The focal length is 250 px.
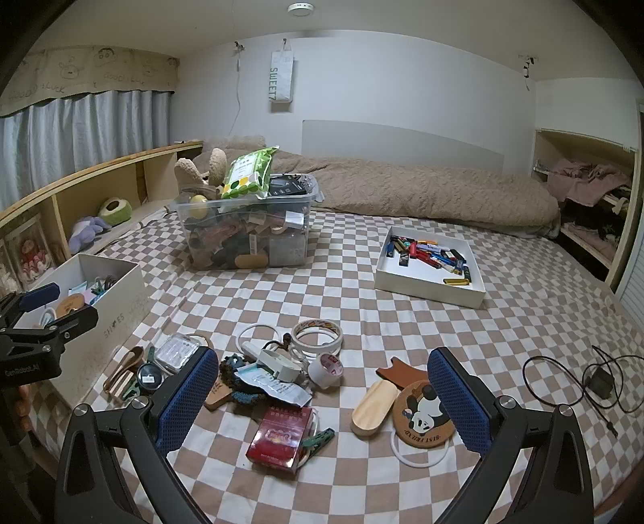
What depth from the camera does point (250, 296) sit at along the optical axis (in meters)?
0.531

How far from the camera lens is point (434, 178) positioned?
37.21 inches

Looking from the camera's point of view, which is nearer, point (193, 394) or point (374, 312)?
point (193, 394)

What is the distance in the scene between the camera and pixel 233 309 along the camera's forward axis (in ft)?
1.611

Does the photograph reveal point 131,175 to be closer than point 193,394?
No

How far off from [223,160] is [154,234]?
1.506 feet

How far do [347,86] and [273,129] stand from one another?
1.525 ft

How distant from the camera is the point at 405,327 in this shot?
18.20 inches

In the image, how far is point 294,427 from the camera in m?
0.254

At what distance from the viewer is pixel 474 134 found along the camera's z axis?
102.1 centimetres

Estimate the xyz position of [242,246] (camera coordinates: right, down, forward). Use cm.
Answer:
(-21.0, -7.9, 61.4)

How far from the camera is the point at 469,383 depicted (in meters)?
0.078

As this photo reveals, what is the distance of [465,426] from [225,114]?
157.6 cm

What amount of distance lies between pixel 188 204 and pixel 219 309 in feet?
0.871

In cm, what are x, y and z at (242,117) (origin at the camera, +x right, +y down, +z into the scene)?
(-45.9, -89.6, 113.4)

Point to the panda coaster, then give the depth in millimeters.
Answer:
(423, 415), 273 millimeters

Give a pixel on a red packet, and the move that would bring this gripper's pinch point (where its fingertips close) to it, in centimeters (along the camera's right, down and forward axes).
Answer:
(279, 437), offset (-5.3, 14.6, 11.0)

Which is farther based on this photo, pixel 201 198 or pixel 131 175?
pixel 131 175

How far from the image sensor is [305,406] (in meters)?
0.307
